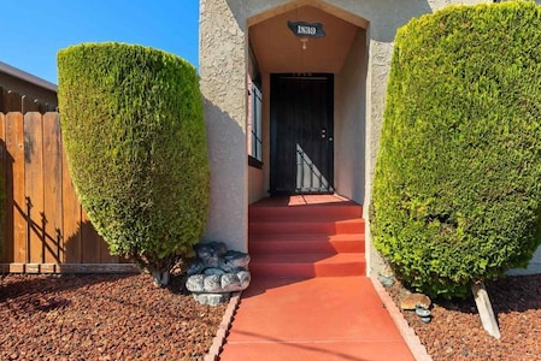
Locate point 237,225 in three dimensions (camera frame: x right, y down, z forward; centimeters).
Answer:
(-37, 55, 459)

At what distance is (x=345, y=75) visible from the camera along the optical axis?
7.03 metres

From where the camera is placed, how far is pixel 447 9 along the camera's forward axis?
10.6 feet

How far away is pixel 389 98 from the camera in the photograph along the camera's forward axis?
3.73 m

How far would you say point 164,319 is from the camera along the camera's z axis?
3.75m

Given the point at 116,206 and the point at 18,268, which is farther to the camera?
the point at 18,268

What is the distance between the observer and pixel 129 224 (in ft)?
12.8

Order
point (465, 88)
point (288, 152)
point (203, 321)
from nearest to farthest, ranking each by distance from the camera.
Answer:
point (465, 88)
point (203, 321)
point (288, 152)

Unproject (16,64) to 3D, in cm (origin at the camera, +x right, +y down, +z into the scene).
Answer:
(-642, -300, 1015)

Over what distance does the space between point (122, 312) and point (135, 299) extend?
0.86ft

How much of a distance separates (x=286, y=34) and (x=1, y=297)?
5240mm

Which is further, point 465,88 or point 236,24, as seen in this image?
point 236,24

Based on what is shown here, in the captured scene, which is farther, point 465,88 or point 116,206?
point 116,206

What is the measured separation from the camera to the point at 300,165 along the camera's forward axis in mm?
8414

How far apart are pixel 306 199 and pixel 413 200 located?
3695 millimetres

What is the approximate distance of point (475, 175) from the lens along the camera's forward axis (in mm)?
3158

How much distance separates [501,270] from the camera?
3.29 meters

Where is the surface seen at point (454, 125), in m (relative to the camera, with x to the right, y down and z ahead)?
(1.72, -0.51, 3.20)

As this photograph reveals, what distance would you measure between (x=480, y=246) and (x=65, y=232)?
4.80 metres

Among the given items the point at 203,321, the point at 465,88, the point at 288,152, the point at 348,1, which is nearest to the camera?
the point at 465,88

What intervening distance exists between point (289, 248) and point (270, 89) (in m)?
4.58

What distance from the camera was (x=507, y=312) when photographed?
11.7ft

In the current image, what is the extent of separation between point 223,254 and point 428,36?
3.26 meters
